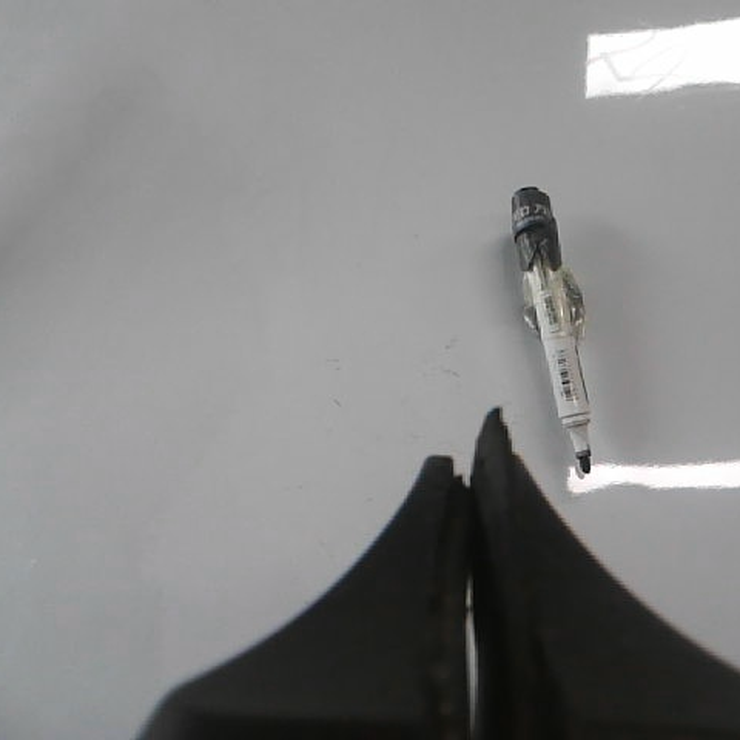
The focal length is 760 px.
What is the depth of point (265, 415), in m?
0.369
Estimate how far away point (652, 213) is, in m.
0.383
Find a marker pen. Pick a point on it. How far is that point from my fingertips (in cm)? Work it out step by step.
Where the fingertips would meet: at (473, 554), depth ≈ 11.6 cm
Marker pen: at (552, 324), depth ≈ 34.9 cm
Ahead = object depth - fingertip depth = 34.9 - 11.6 = 23.3 cm
Right of the fingertips ≈ 3.6 cm
Down from the fingertips ≈ -4.0 cm
Distance = √(ahead² + right² + down²) = √(23.3² + 3.6² + (-4.0)²) = 23.9 cm
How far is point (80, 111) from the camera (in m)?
0.418
